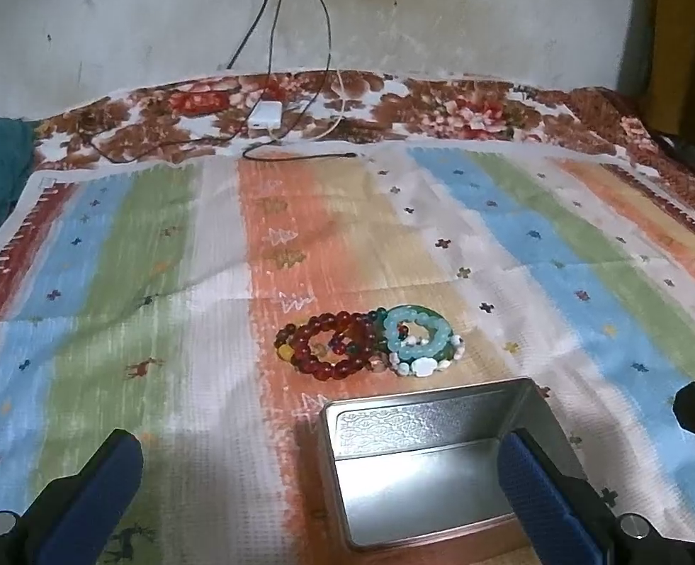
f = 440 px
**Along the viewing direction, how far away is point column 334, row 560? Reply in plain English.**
About 20.4 centimetres.

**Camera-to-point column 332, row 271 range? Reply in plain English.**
Its depth is about 46.9 centimetres.

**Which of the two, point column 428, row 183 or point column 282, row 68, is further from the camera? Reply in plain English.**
Point column 282, row 68, I'd say.

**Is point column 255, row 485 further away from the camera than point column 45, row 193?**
Nope.

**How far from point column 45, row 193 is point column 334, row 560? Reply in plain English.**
I get 73.6 centimetres.

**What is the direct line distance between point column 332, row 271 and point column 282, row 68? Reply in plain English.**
The distance is about 76.2 centimetres.

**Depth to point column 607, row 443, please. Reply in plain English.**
Around 29.0 centimetres.

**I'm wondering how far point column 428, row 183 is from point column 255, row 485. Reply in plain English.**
Looks like 54.2 centimetres.

